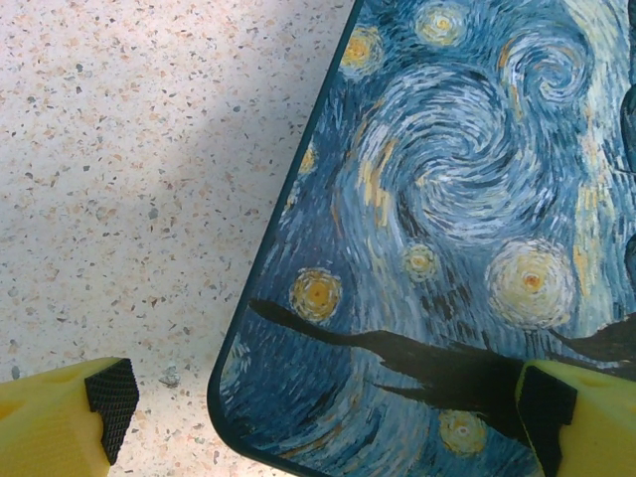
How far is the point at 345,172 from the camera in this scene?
10.1cm

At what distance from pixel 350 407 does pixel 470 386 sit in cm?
2.9

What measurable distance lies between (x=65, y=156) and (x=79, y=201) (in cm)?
2.3

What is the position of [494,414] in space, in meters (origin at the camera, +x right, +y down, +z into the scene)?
(0.042, 0.042, 0.091)

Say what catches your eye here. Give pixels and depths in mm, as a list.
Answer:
- speckled tabletop [119,150]: 179 mm

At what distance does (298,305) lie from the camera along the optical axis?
94 millimetres

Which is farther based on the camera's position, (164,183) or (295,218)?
(164,183)

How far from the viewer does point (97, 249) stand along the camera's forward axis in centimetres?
17.0

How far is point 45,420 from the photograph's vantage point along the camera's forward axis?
66mm

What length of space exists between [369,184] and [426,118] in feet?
0.081

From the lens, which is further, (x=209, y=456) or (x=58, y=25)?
(x=58, y=25)

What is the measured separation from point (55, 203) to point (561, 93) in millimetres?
200

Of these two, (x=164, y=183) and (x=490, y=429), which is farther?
(x=164, y=183)

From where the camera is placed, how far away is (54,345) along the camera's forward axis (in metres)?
0.161

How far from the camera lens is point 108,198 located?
0.174 metres

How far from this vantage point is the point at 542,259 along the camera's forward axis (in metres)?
0.098

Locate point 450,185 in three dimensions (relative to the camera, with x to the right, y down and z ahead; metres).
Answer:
(0.035, -0.014, 0.101)

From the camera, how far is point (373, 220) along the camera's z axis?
9.9cm
